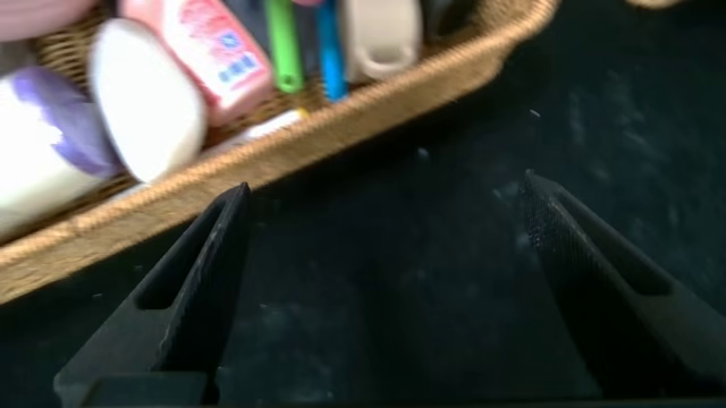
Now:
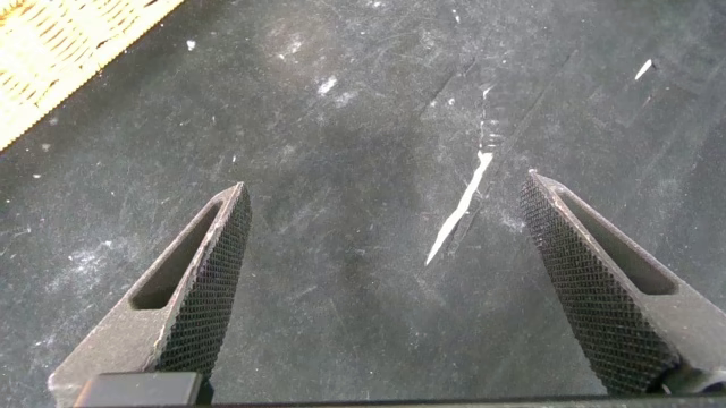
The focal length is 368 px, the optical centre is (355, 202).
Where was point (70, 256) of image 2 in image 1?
[264, 306]
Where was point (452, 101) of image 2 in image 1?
hidden
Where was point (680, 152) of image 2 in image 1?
out of view
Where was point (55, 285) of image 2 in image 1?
[245, 325]
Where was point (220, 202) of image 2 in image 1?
on the gripper
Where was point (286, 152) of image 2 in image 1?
[470, 288]
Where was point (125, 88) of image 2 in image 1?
[354, 174]
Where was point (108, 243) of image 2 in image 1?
[296, 307]
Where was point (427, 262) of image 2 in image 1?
out of view
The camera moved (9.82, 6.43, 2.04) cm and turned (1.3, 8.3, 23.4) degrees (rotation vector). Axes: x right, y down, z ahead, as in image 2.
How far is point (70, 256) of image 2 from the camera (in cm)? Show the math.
Match in image 1: (264, 306)
Lens distortion: small
With the camera's turn undone = (264, 306) rotated by (-1.3, -8.3, -23.4) degrees = (260, 359)
Shift in x = 260 - 70 = 190 px
Pixels from centre = 260 - 355 = -95 px
Depth = (focal length * move right - pixels from centre * move ahead) / shift = (368 * 9.82 - (-95) * 2.04) / 190 = (3613.76 - (-193.8)) / 190 = 3807.56 / 190 = 20.0 cm
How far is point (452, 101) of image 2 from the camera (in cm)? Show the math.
Match in image 1: hidden, so can't triangulate
Depth by eye: about 24.2 cm
